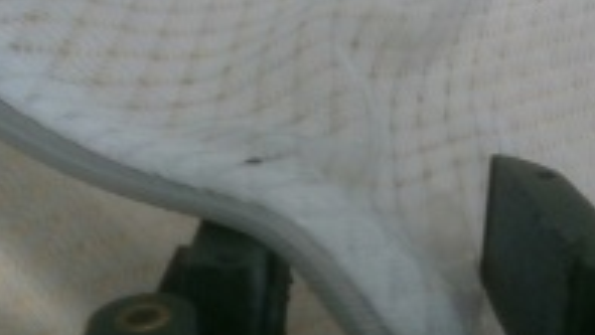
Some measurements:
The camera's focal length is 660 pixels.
how far between the spot at column 533, row 131 and the spot at column 327, row 224
Use inches. A rough figure will do. Format: JSON

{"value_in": 3}

Next, the distance between the spot at column 448, row 330 and the spot at column 77, row 46. Use inches. A rough figure will do. Format: JSON

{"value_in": 3}

What distance separates the spot at column 77, row 46 from the camera? Use inches. A rough figure will do. Format: JSON

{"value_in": 4}

What's the camera's distance to the spot at column 267, row 282? Use inches. A rough figure will do. Format: JSON

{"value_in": 3}

Need depth of the spot at column 339, row 149 from the camera. Use inches. A rough figure will do. Format: JSON

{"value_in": 4}

Could you tell me how far apart the spot at column 339, row 149 and the spot at column 267, row 282 really are? Use inches. A rough figure will do. Format: JSON

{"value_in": 1}

Can you tell how far the spot at column 533, row 131 is from the camera? Use inches. A rough figure will do. Format: JSON

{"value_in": 5}

Estimate the distance between the camera and the spot at column 448, row 330. Use inches. A rough figure will do. Format: JSON

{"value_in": 3}

